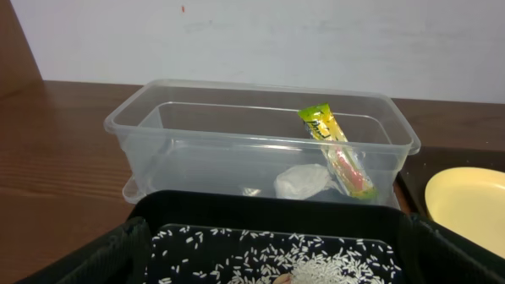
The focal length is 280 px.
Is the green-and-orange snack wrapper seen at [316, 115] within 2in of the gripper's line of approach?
Nope
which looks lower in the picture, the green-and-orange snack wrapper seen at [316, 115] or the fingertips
The fingertips
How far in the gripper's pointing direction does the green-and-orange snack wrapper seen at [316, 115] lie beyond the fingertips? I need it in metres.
0.246
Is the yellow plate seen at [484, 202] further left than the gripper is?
Nope
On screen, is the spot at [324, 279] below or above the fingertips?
Below
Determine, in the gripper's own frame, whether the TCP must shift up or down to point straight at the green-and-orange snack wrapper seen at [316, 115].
down
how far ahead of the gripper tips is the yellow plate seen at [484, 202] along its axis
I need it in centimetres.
19.1
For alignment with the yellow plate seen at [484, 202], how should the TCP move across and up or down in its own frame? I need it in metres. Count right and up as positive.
[0.259, -0.151]
